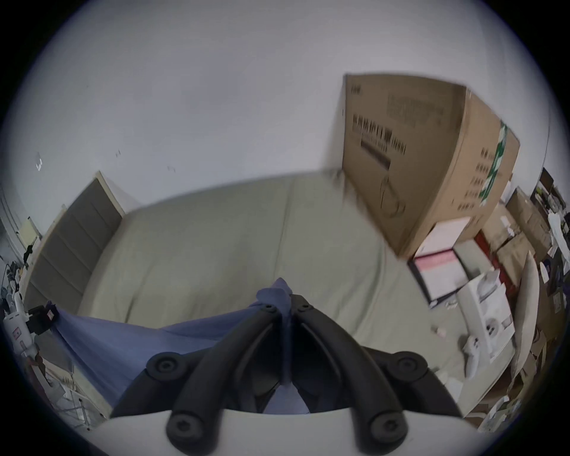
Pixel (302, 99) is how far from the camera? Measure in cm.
Around 60 centimetres.
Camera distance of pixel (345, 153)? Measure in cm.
Around 78 centimetres.
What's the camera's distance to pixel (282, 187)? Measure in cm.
Around 77 centimetres.
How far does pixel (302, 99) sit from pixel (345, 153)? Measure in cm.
Around 35 centimetres.
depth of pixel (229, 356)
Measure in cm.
Around 5 centimetres.
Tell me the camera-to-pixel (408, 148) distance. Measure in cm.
Around 34 centimetres.
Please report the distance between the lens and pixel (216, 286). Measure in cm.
Around 45 centimetres.
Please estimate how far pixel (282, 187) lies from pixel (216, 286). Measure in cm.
Around 52 centimetres.
